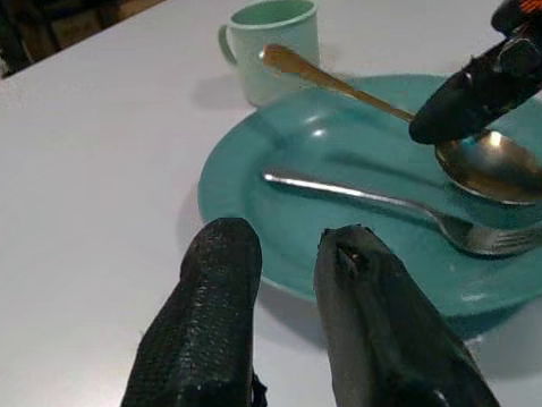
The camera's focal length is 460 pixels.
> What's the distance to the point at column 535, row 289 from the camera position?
Approximately 196 mm.
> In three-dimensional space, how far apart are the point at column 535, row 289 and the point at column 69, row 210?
Approximately 301 mm.
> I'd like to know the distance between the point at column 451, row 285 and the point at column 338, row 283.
Approximately 170 mm.
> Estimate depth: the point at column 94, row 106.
Approximately 485 mm.
